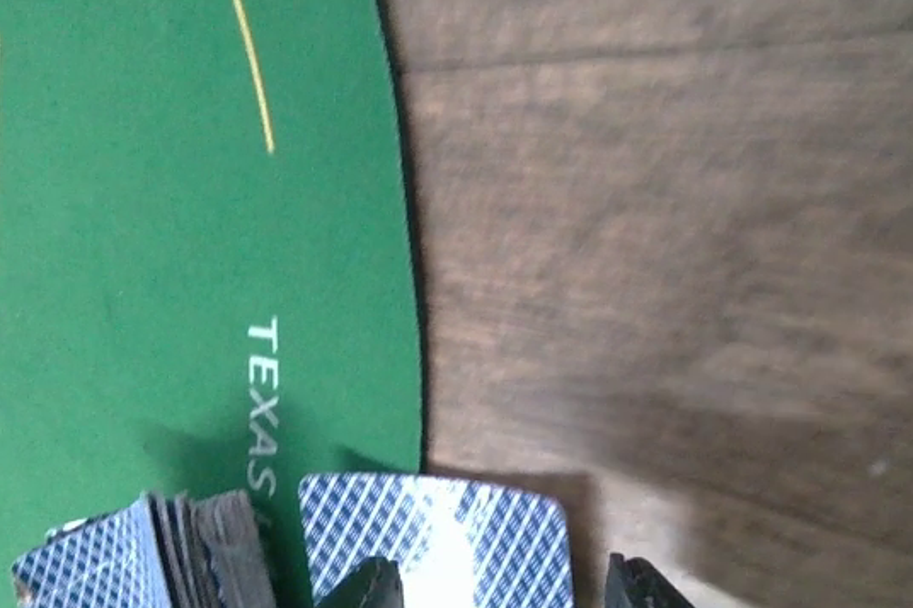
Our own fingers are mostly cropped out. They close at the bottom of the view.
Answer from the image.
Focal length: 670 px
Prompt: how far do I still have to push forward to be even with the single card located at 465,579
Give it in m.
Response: 0.021

